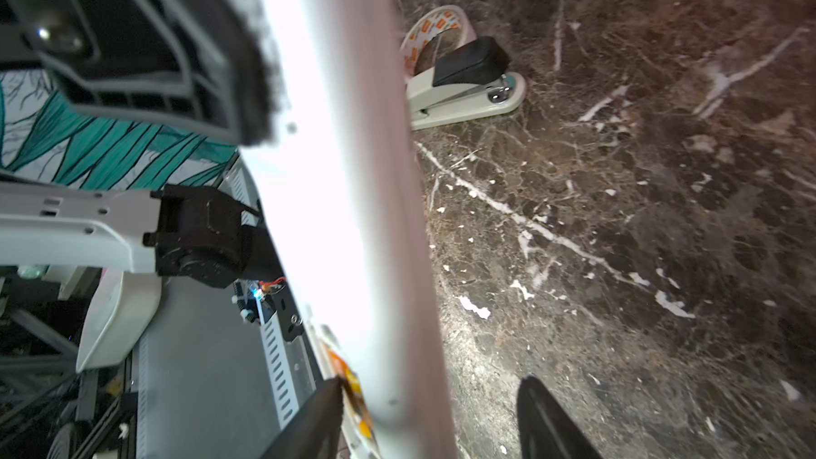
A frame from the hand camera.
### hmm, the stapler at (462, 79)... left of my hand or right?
right

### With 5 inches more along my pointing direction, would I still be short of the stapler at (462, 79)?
yes

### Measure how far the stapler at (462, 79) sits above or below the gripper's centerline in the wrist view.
up 2.8 inches

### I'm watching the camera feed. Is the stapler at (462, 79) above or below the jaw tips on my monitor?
above

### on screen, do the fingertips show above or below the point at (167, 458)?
above

